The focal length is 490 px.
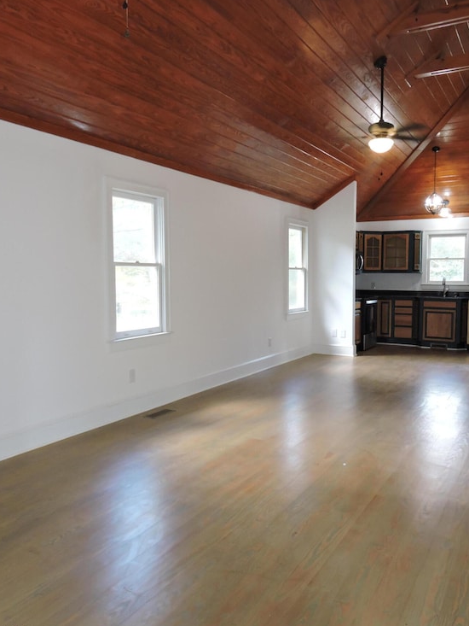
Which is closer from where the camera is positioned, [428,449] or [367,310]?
[428,449]

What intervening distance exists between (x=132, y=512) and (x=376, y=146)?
4133 millimetres

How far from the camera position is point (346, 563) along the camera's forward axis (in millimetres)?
2195

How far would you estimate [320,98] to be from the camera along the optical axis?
4.92m

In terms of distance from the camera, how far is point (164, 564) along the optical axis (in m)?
2.21

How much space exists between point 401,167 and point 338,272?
2202mm

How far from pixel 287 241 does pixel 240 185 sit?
1422mm

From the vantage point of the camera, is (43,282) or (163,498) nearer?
(163,498)

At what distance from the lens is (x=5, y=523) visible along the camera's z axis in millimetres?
2580

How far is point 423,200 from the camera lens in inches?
344

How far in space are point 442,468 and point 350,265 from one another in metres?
4.73

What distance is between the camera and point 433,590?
6.53ft

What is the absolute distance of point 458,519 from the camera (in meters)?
2.55

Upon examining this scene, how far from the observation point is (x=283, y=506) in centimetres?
273

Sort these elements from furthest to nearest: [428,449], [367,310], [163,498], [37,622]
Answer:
1. [367,310]
2. [428,449]
3. [163,498]
4. [37,622]

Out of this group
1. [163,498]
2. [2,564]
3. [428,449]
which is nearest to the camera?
[2,564]

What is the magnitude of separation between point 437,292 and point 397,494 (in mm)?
6763

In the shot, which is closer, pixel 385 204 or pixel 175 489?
pixel 175 489

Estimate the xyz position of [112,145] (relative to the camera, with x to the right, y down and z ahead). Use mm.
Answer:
(-1027, -1405, 4140)

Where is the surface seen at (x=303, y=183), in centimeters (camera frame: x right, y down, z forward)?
(96, -180, 679)

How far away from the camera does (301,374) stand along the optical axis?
629cm

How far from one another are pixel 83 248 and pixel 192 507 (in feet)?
7.30

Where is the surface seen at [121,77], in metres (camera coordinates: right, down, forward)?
(-0.79, -1.66, 3.46)
